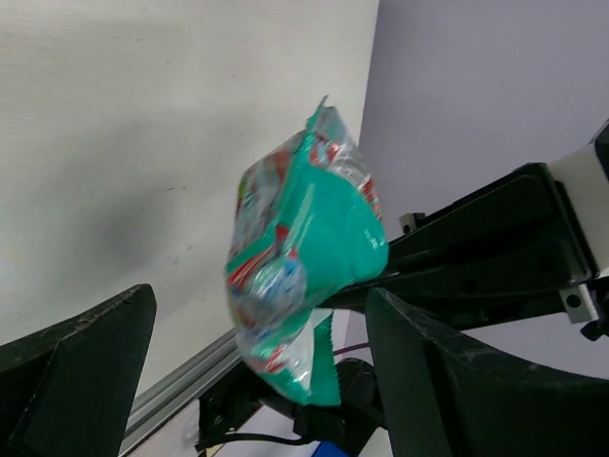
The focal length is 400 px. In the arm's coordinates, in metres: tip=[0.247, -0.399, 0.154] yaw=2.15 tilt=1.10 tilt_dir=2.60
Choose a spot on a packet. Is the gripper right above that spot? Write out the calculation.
Packet: pixel (308, 237)
Spot straight below the gripper: (40, 223)
Error right in the image ≈ 0.029 m
Error up in the image ≈ 0.013 m (measured parallel to the ground, though from here the point appears below the landing spot)
Image right, in the arm's axes = (cos(yaw), sin(yaw)) = (cos(2.15), sin(2.15)) = (-0.547, 0.837)
Image up, in the arm's axes = (-sin(yaw), cos(yaw)) = (-0.837, -0.547)
Move = error right × image right + error up × image up = 0.029 × (-0.547, 0.837) + 0.013 × (-0.837, -0.547) = (-0.027, 0.017) m
Target = tip + move = (0.247, -0.399) + (-0.027, 0.017) = (0.220, -0.382) m
Length of the move = √((-0.027)² + 0.017²) = 0.032 m
Lined up (within 0.02 m)? 0.032 ≥ 0.02, so no
